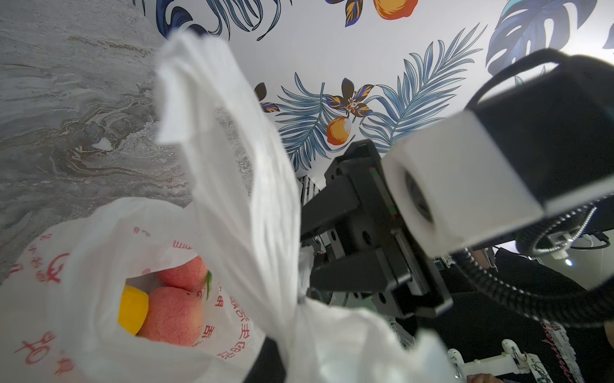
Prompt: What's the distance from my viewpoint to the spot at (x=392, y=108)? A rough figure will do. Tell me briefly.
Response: Estimated at 566 millimetres.

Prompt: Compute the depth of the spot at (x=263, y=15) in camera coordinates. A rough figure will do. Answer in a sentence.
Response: That's 480 millimetres.

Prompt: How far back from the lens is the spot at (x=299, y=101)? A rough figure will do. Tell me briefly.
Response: Somewhere near 585 millimetres.

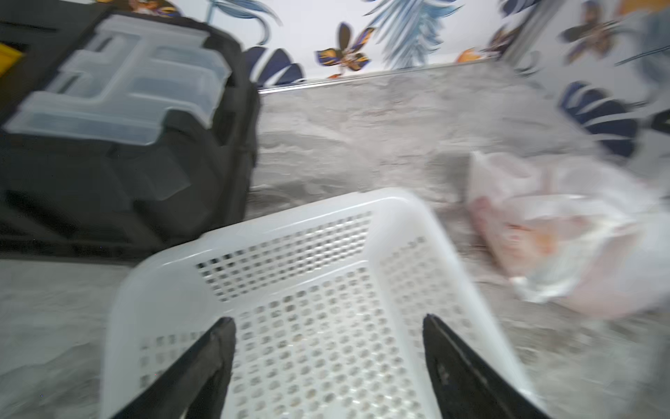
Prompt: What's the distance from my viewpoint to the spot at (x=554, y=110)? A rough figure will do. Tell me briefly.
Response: Estimated at 561 millimetres.

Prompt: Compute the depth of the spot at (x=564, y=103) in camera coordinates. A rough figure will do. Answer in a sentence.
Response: That's 592 millimetres.

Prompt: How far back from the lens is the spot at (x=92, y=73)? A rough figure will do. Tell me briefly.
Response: Somewhere near 170 millimetres.

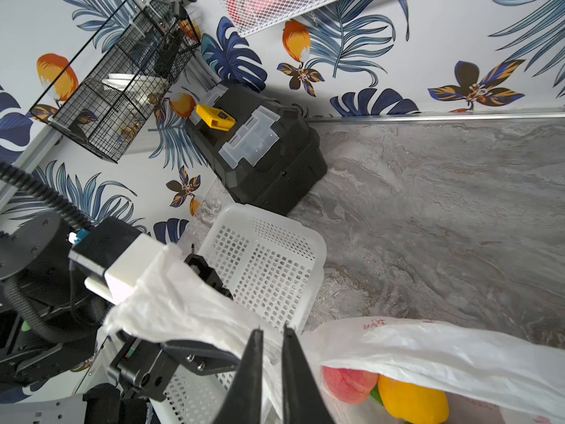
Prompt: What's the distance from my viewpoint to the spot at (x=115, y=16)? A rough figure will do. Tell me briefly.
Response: Estimated at 562 millimetres.

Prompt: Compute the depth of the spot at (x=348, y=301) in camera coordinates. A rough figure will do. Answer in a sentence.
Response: That's 413 millimetres.

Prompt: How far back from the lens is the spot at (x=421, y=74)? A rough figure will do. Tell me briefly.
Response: Somewhere near 460 millimetres.

